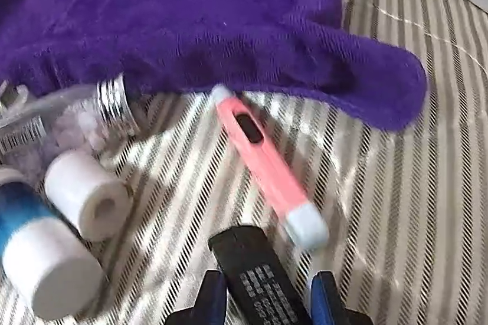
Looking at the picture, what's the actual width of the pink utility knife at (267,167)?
Probably around 15 millimeters.
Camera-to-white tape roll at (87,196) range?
129 millimeters.
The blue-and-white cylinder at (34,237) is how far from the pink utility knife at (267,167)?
Roughly 96 millimeters in a straight line.
